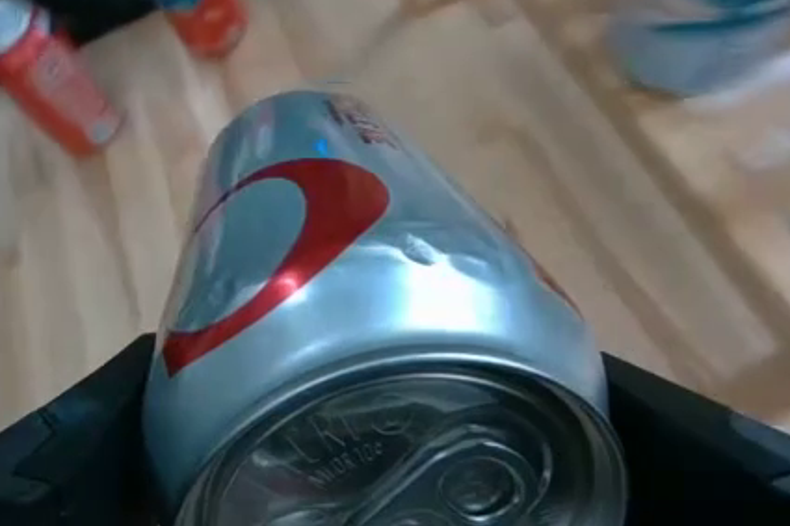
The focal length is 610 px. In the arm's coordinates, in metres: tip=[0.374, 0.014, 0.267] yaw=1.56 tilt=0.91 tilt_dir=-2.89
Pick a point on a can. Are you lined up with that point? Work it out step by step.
Can: at (372, 398)
Going straight down, the gripper lands at: (381, 366)
Error right in the picture ≈ 0.007 m
Error up in the picture ≈ -0.018 m
Picture right, in the arm's axes = (cos(yaw), sin(yaw)) = (cos(1.56), sin(1.56)) = (0.011, 1.000)
Picture up, in the arm's axes = (-sin(yaw), cos(yaw)) = (-1.000, 0.011)
Move = error right × picture right + error up × picture up = 0.007 × (0.011, 1.000) + (-0.018) × (-1.000, 0.011) = (0.018, 0.007) m
Target = tip + move = (0.374, 0.014) + (0.018, 0.007) = (0.392, 0.021) m
Distance to move = √(0.018² + 0.007²) = 0.019 m
Lined up (within 0.02 m)? 0.019 < 0.02, so yes
